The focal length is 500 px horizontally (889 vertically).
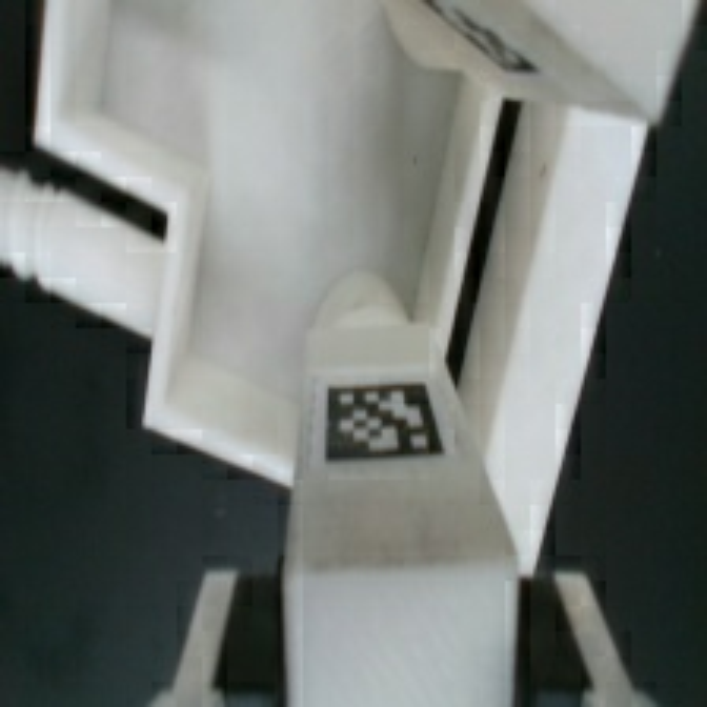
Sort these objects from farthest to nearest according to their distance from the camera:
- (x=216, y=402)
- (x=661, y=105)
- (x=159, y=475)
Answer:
(x=159, y=475) > (x=216, y=402) > (x=661, y=105)

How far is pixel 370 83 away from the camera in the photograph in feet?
0.465

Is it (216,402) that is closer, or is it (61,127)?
(61,127)

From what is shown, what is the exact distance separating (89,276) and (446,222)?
93 millimetres

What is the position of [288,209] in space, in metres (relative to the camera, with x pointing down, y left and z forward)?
(-0.023, 0.020, 0.146)

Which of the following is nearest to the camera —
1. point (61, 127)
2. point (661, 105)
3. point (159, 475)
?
point (661, 105)

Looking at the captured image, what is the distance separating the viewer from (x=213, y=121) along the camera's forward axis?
140mm

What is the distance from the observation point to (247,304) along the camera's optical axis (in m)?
0.150

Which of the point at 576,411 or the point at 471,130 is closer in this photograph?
the point at 471,130

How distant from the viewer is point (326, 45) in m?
0.139

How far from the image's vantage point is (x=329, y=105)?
0.142 meters

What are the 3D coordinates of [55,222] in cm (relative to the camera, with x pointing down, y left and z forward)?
(-1.8, 7.6, 12.5)

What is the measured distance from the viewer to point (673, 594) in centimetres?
18.1

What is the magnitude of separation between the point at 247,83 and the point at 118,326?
57 millimetres

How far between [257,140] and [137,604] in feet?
0.311

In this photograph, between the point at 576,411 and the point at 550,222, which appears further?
the point at 576,411

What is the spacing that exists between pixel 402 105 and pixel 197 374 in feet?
0.241

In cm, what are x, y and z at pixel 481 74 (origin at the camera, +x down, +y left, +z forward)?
(-3.5, -2.8, 11.3)

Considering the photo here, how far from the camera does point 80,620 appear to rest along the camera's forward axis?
164mm

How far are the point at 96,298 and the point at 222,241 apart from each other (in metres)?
0.034

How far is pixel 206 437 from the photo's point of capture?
0.127m

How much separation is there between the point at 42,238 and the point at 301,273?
6.6 cm

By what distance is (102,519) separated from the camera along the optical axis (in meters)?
0.159
